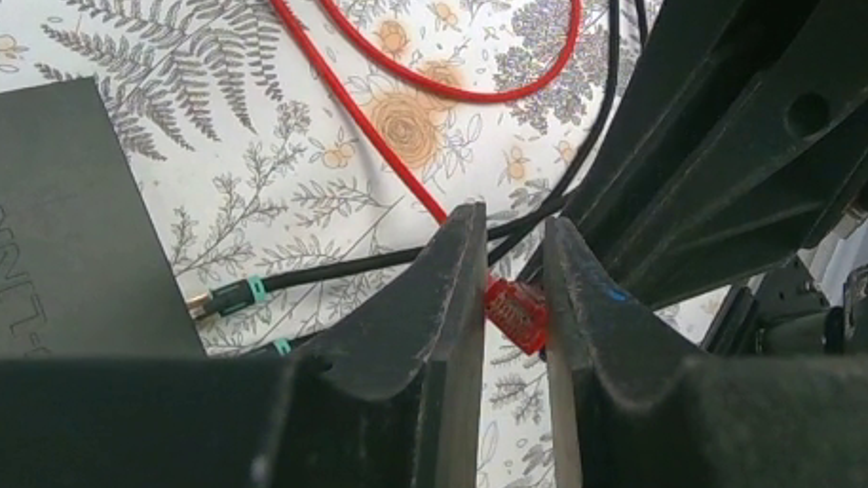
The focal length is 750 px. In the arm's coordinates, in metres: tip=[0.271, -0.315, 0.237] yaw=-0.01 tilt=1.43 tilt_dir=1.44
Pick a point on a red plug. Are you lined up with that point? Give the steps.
Red plug: pixel (513, 308)
Spot straight below the gripper: (179, 385)
Gap right in the picture ≈ 0.015 m
Gap up in the picture ≈ -0.009 m (measured parallel to the ground, though from here the point appears above the landing spot)
Picture right, in the arm's axes = (cos(yaw), sin(yaw)) = (cos(-0.01), sin(-0.01)) = (1.000, -0.010)
Picture up, in the arm's axes = (-sin(yaw), cos(yaw)) = (0.010, 1.000)
Move = gap right * picture right + gap up * picture up = 0.015 * (1.000, -0.010) + (-0.009) * (0.010, 1.000) = (0.015, -0.009) m
Target = tip + move = (0.271, -0.315) + (0.015, -0.009) = (0.286, -0.324) m
Distance to move = sqrt(0.015^2 + (-0.009)^2) = 0.017 m
Lined up (within 0.02 m)? 0.017 < 0.02, so yes
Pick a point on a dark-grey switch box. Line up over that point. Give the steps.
Dark-grey switch box: pixel (50, 264)
Spot straight below the gripper: (179, 385)
Gap right in the picture ≈ -0.059 m
Gap up in the picture ≈ 0.030 m
Picture right, in the arm's axes = (cos(yaw), sin(yaw)) = (cos(-0.01), sin(-0.01)) = (1.000, -0.010)
Picture up, in the arm's axes = (-sin(yaw), cos(yaw)) = (0.010, 1.000)
Move = gap right * picture right + gap up * picture up = -0.059 * (1.000, -0.010) + 0.030 * (0.010, 1.000) = (-0.059, 0.031) m
Target = tip + move = (0.271, -0.315) + (-0.059, 0.031) = (0.212, -0.284) m
Distance to move = sqrt((-0.059)^2 + 0.031^2) = 0.067 m
Already lined up (within 0.02 m)? 0.067 >= 0.02, so no
